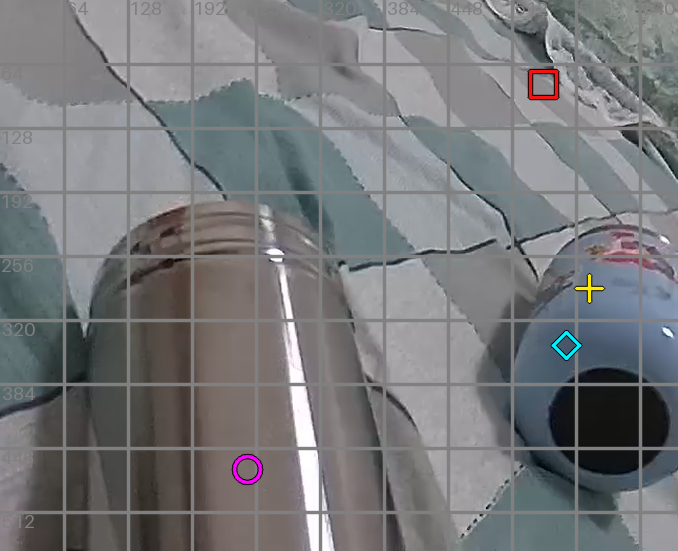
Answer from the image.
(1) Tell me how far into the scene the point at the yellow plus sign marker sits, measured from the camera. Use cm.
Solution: 28.7 cm
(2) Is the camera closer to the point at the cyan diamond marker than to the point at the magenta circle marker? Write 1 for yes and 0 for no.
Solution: 0
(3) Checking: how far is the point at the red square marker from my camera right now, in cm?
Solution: 77.7 cm
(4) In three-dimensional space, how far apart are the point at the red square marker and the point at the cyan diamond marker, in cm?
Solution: 56.6 cm
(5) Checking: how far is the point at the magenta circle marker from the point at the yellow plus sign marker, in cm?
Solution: 20.5 cm
